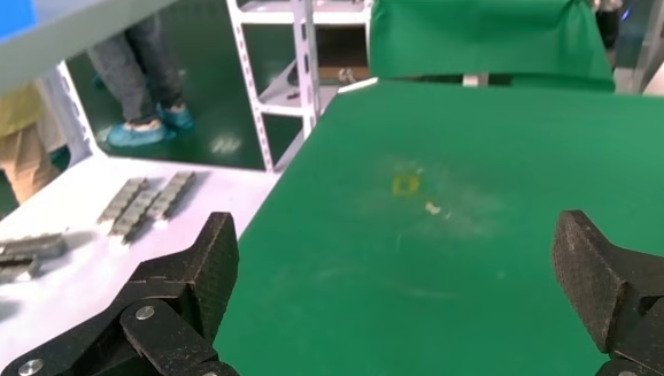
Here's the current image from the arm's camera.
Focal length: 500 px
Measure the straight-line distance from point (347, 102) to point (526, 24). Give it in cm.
80.4 centimeters
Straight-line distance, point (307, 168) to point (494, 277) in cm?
28.5 centimeters
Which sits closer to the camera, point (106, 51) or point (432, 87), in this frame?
point (432, 87)
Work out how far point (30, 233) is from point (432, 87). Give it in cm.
67.5 centimeters
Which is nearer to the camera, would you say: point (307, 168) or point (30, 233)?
point (307, 168)
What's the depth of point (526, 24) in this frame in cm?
134.5 centimeters
